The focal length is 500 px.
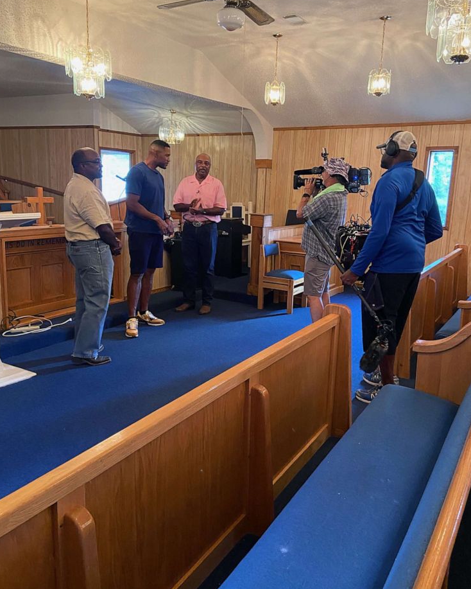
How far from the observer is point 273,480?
6.29 feet

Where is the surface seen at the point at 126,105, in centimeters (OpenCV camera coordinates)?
(-185, -320, 838)

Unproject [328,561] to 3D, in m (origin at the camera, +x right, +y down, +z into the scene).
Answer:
(0.23, 0.65, 1.21)

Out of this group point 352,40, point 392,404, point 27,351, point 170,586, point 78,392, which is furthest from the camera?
point 352,40

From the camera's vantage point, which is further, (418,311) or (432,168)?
(432,168)

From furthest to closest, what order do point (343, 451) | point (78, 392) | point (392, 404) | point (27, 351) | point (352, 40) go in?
point (352, 40), point (27, 351), point (78, 392), point (392, 404), point (343, 451)

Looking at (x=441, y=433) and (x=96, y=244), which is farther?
(x=96, y=244)

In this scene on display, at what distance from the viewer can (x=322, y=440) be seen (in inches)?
93.8

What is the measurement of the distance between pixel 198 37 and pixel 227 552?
5142 mm

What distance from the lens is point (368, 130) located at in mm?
6562

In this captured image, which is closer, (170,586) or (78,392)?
(170,586)

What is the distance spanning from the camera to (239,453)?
5.69 feet

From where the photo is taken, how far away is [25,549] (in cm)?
96

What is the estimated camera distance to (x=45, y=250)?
13.8ft

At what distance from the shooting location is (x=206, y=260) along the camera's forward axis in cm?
477

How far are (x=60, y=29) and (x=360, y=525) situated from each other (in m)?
4.42

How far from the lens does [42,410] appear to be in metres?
2.73

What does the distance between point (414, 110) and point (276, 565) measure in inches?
235

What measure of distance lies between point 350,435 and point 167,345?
230 cm

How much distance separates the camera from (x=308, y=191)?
3.67 m

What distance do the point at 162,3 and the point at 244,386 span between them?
13.1 ft

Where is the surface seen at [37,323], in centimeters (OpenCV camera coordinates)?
(-158, 23, 398)

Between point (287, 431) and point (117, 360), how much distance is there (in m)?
1.84
